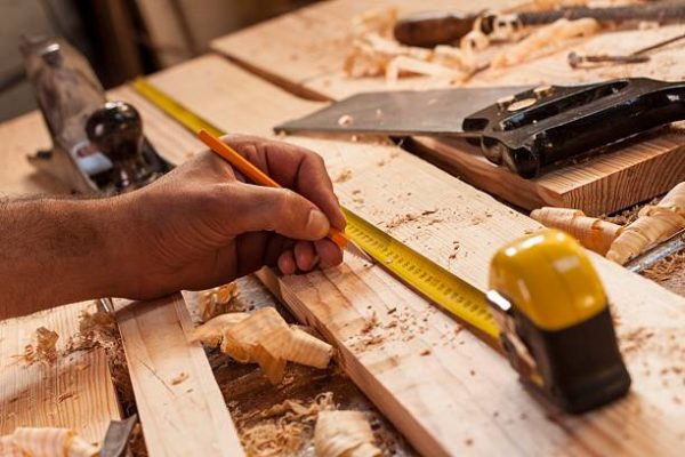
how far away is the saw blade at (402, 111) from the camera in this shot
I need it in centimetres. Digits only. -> 99.9
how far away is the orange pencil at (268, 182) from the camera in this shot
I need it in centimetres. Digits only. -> 83.3
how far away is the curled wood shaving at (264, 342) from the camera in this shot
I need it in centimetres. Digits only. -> 74.9
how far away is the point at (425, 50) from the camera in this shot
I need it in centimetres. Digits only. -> 117.2
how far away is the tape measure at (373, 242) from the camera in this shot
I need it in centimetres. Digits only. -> 82.8
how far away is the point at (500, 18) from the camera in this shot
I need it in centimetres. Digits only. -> 118.4
